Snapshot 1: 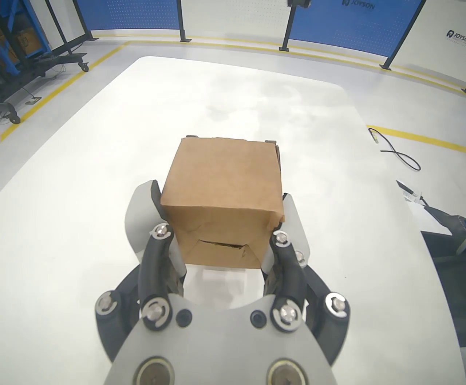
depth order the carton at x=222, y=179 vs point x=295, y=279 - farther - The carton at x=222, y=179.
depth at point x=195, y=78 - 43.0 centimetres.
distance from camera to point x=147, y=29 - 234.6 centimetres.
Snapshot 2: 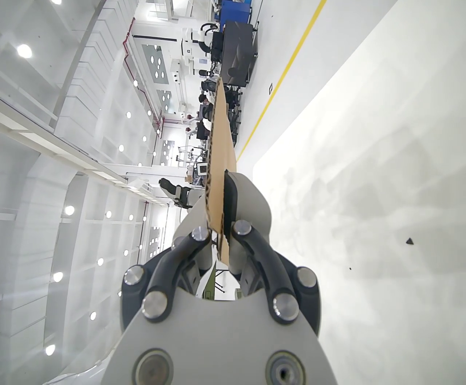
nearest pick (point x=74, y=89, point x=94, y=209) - Point x=74, y=89.
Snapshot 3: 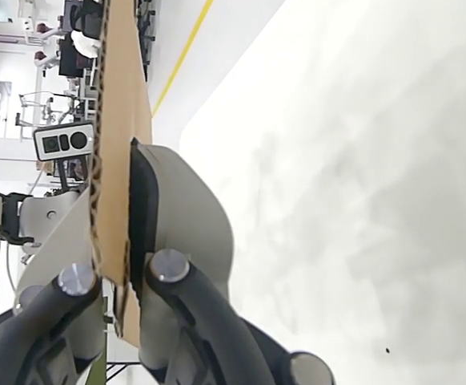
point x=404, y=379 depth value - 27.4 centimetres.
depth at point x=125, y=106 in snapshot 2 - 528.7 centimetres.
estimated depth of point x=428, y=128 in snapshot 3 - 26.1 centimetres.
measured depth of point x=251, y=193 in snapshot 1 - 10.5 centimetres.
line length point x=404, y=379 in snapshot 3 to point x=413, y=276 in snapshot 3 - 6.8 centimetres.
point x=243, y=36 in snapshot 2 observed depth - 247.3 centimetres.
